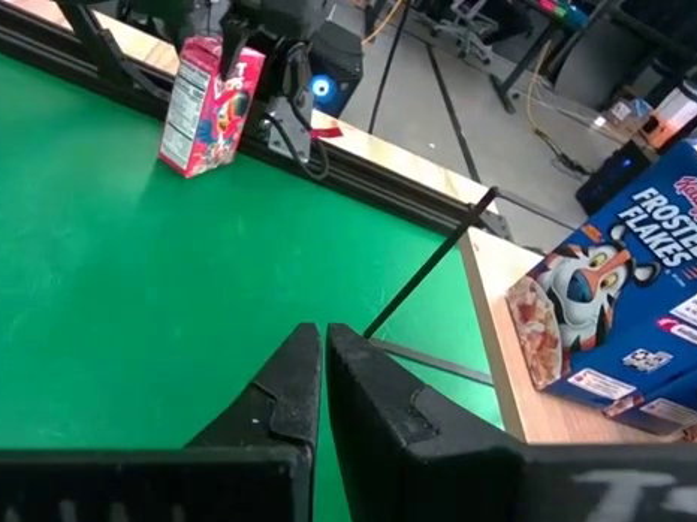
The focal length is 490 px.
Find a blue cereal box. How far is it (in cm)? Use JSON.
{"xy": [639, 299], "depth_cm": 21.4}
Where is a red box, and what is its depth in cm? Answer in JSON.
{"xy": [210, 102], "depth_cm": 43.2}
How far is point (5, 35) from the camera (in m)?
0.51
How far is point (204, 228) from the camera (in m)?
0.45
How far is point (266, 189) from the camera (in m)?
0.53
